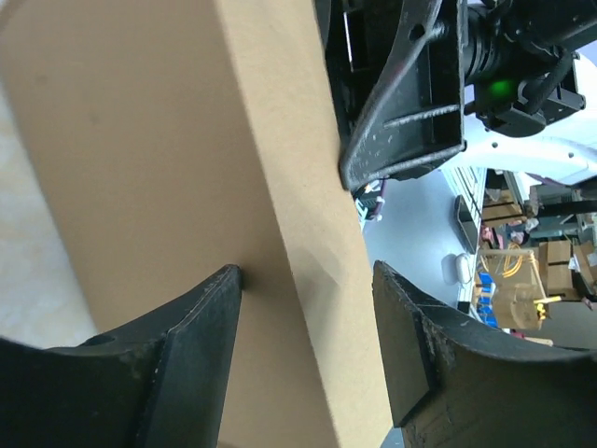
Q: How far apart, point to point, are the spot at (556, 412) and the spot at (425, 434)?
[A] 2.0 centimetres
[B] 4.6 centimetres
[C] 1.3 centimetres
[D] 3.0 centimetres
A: B
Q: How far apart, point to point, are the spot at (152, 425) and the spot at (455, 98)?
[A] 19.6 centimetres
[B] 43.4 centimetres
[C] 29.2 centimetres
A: A
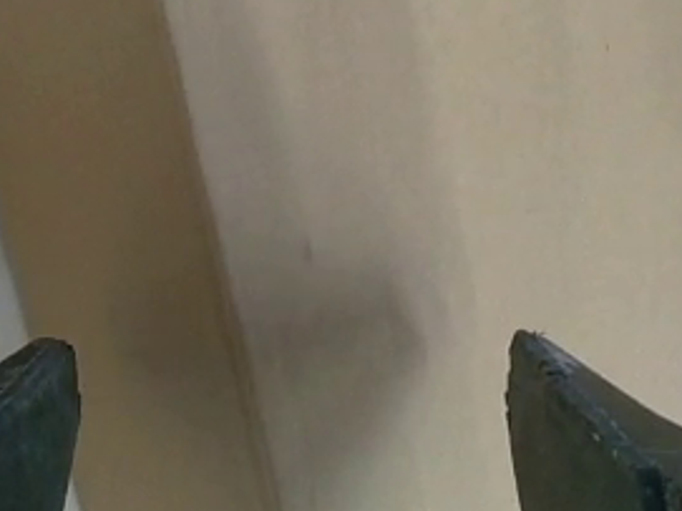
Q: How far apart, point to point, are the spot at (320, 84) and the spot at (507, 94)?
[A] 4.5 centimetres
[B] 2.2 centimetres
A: A
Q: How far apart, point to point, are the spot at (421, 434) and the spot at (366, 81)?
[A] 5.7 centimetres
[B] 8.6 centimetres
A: A
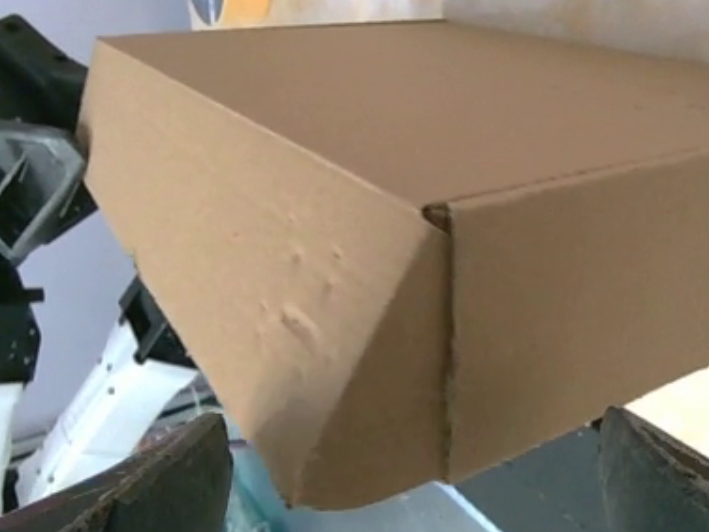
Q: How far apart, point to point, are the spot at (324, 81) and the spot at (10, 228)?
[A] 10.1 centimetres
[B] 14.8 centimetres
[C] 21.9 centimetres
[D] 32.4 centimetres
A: C
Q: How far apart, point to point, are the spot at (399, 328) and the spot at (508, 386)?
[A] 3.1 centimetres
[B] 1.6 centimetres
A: A
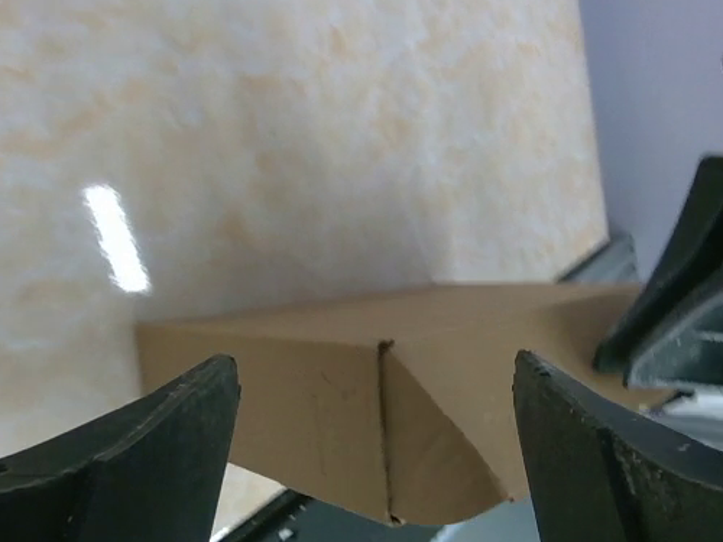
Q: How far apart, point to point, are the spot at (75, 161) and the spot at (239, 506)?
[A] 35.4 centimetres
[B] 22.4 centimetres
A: B
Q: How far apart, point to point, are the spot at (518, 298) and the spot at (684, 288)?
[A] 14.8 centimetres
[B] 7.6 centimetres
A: B
